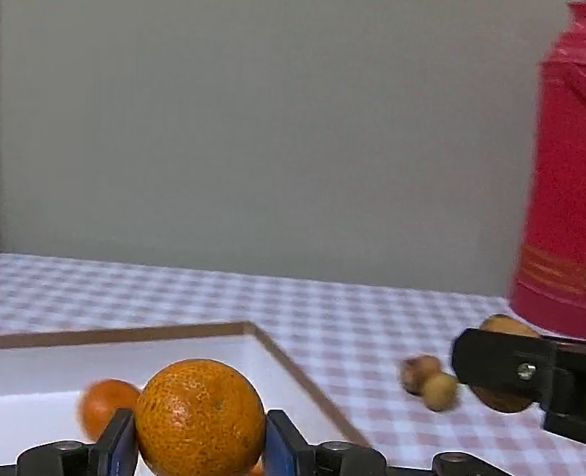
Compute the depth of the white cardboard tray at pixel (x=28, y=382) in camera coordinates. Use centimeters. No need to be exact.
31 centimeters

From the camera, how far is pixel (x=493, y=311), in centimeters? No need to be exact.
59 centimeters

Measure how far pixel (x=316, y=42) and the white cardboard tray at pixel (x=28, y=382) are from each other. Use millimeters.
490 millimeters

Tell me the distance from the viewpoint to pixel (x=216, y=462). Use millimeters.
126 millimeters

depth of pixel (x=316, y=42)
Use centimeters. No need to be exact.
62 centimeters

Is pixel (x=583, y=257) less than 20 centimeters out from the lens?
no

